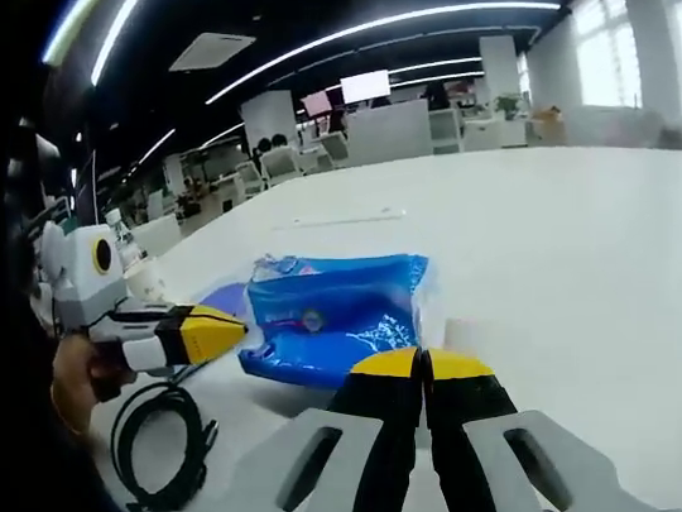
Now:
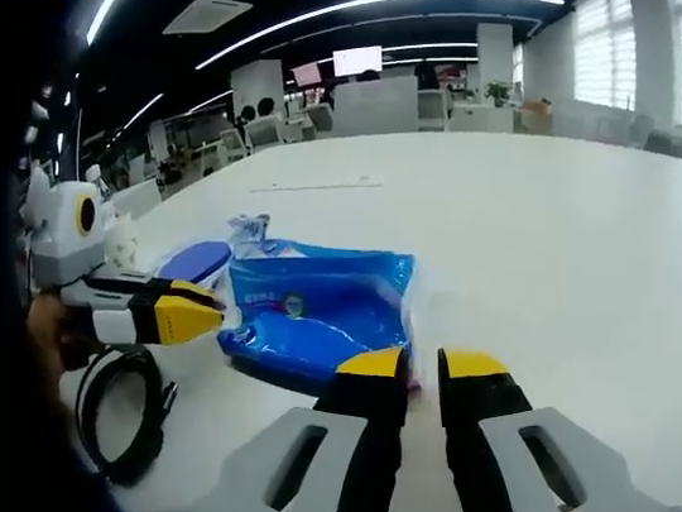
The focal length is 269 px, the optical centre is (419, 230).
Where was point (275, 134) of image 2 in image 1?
[292, 164]
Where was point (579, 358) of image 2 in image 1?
[599, 379]
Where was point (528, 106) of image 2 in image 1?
[538, 116]
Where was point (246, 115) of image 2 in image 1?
[262, 147]
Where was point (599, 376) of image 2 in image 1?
[618, 394]
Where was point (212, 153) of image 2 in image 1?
[230, 185]
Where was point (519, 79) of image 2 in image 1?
[526, 88]
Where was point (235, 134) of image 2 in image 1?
[251, 167]
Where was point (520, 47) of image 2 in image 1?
[524, 56]
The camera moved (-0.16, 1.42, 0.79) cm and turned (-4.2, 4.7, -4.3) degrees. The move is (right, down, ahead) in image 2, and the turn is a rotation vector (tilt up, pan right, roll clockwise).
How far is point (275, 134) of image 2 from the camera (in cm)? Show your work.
Same point in image 1: (292, 164)
Lens distortion: too large to triangulate
Depth ≈ 254.9 cm
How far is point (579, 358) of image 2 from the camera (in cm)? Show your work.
Same point in image 1: (599, 379)
Lens distortion: too large to triangulate
Depth ≈ 13.0 cm
